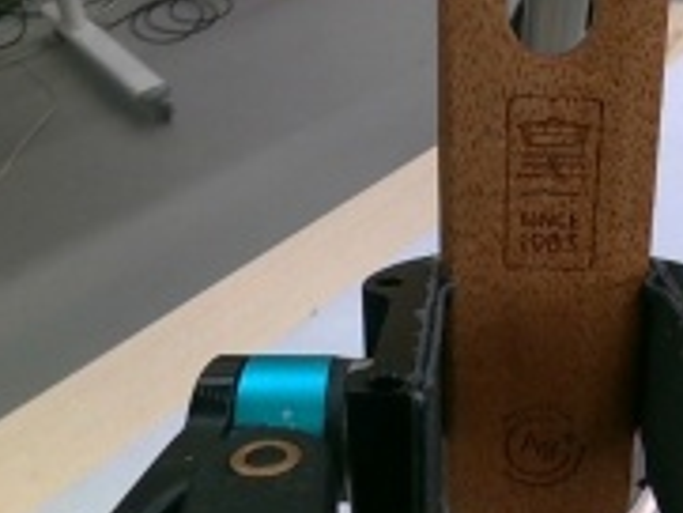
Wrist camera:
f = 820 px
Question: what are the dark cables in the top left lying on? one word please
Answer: floor

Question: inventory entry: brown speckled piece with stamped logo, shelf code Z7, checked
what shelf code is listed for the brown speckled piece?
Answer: the shelf code listed is Z7.

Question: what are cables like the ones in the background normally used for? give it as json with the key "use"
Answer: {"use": "carrying power or data"}

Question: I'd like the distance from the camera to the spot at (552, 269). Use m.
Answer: around 0.09 m

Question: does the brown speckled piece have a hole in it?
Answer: yes, there's a rounded hole near the top of it.

